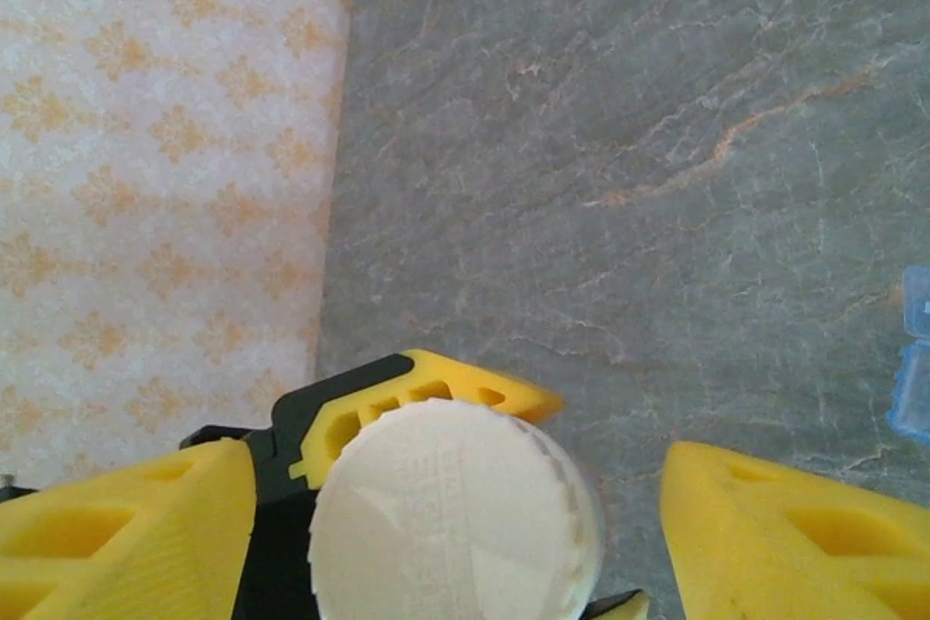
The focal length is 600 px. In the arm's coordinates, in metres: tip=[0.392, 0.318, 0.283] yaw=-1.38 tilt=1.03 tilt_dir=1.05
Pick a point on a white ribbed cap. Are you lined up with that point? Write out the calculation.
White ribbed cap: at (454, 516)
Going straight down, the gripper lands at: (458, 471)
Offset right in the picture ~ 0.004 m
Offset up in the picture ~ -0.005 m
Picture right, in the arm's axes = (cos(yaw), sin(yaw)) = (cos(-1.38), sin(-1.38)) = (0.190, -0.982)
Picture up, in the arm's axes = (-sin(yaw), cos(yaw)) = (0.982, 0.190)
Move = offset right * picture right + offset up * picture up = 0.004 * (0.190, -0.982) + (-0.005) * (0.982, 0.190) = (-0.004, -0.005) m
Target = tip + move = (0.392, 0.318) + (-0.004, -0.005) = (0.388, 0.313) m
Length of the move = sqrt((-0.004)**2 + (-0.005)**2) = 0.006 m
Lined up (within 0.02 m)? 0.006 < 0.02, so yes
